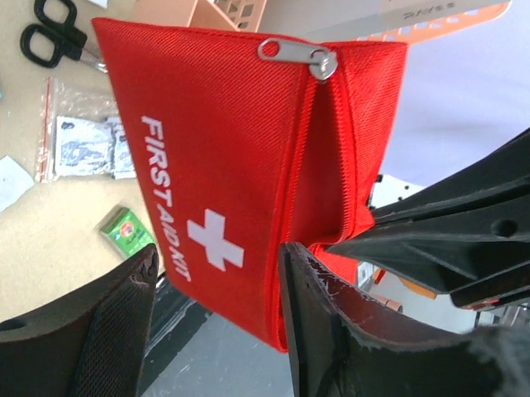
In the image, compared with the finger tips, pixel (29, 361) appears lower.
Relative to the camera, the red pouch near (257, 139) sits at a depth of 150 millimeters.
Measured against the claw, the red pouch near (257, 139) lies right.
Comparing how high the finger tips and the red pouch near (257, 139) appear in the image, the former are lower.
